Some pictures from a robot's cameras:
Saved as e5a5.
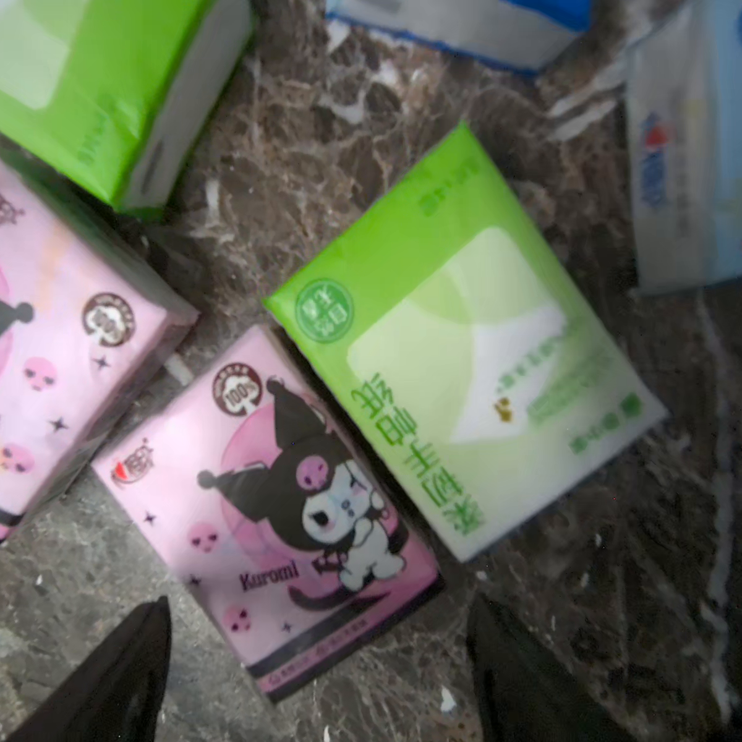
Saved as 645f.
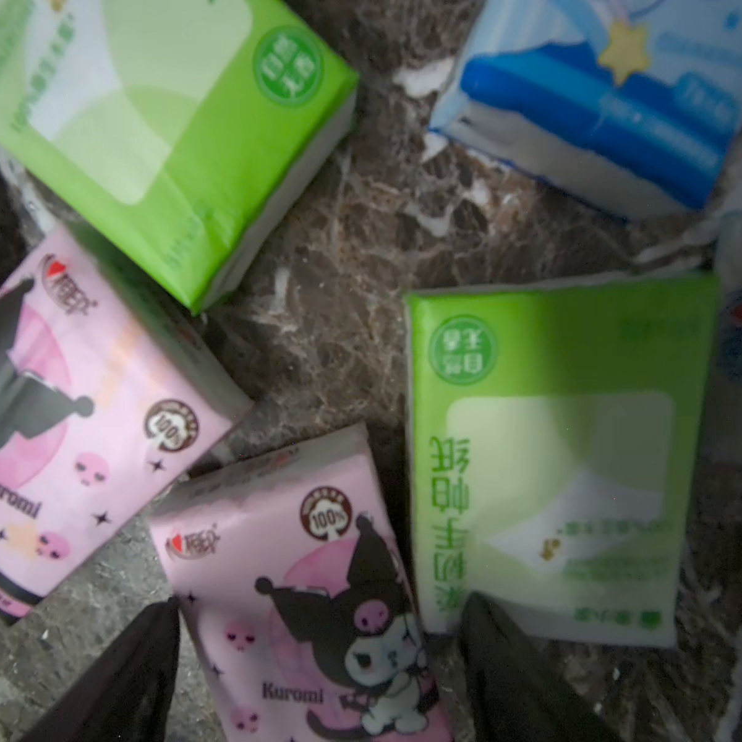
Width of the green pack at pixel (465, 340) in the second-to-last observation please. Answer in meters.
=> About 0.051 meters across.
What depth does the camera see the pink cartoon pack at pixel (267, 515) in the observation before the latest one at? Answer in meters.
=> I'd estimate 0.094 meters.
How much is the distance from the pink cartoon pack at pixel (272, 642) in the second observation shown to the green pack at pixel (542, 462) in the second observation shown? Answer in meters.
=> Around 0.067 meters.
